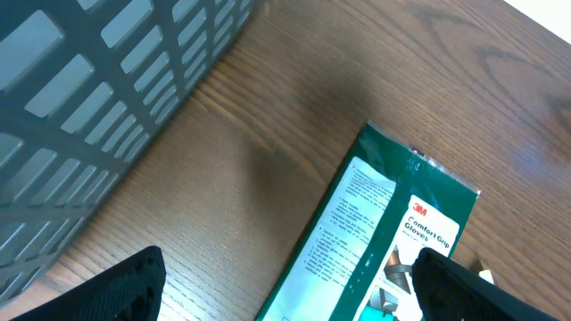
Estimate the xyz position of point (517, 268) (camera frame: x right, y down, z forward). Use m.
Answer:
(0.244, 0.114, 0.303)

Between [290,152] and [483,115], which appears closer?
[290,152]

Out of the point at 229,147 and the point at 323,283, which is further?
the point at 229,147

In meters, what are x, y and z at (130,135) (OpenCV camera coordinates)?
(-0.103, -0.017, 0.190)

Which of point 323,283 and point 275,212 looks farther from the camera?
point 275,212

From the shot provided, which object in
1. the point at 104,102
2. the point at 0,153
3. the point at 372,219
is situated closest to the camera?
the point at 0,153

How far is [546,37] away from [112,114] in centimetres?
51.4

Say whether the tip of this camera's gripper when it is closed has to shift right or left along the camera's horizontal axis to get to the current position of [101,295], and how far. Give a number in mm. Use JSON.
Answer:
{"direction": "left", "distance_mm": 41}

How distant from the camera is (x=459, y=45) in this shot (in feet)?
1.17

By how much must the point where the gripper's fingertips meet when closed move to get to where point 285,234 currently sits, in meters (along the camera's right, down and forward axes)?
(-0.001, 0.035, 0.176)

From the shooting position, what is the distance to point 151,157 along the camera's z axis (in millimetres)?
266

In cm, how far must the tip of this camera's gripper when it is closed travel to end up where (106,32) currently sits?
10.8

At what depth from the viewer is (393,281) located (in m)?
0.26

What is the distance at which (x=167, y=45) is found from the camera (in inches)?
6.14

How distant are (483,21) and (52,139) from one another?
46.5cm

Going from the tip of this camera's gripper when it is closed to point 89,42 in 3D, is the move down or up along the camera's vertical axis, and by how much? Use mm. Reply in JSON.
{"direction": "up", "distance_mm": 77}

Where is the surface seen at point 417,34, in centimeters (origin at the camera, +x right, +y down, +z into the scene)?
(15.8, -15.4, 34.9)

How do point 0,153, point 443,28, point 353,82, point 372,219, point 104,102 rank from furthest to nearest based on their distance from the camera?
point 443,28, point 353,82, point 372,219, point 104,102, point 0,153

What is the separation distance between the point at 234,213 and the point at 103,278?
19.9 centimetres

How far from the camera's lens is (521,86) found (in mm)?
358

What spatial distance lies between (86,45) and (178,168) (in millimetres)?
173

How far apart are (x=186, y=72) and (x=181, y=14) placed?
0.06 meters

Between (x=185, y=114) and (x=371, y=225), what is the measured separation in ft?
0.68

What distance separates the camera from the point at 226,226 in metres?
0.26

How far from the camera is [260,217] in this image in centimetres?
27.1

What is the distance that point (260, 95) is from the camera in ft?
0.98

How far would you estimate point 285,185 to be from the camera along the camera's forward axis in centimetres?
28.1
